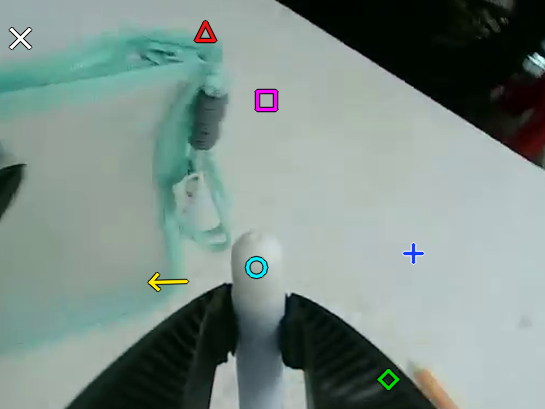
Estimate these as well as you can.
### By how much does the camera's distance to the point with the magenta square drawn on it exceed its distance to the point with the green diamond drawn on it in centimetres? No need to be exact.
34 centimetres

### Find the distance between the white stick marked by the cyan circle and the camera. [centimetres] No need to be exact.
12 centimetres

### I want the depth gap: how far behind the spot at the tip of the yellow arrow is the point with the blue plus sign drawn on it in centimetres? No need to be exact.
8 centimetres

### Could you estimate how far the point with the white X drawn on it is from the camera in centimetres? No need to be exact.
40 centimetres

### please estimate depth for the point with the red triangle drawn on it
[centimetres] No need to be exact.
45 centimetres

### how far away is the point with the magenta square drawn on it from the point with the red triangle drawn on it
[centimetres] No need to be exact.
8 centimetres

